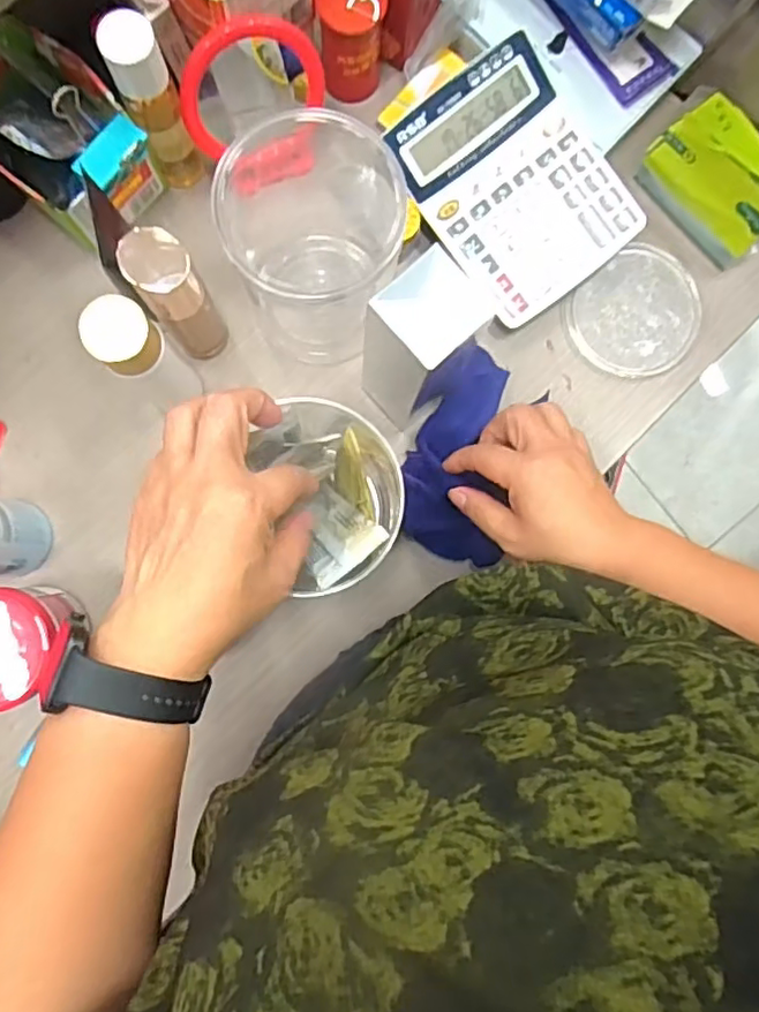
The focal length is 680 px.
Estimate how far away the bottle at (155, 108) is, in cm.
46.9
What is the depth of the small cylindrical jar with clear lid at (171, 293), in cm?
45.5
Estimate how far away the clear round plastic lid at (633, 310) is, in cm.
55.2
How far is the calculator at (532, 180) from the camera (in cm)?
52.0
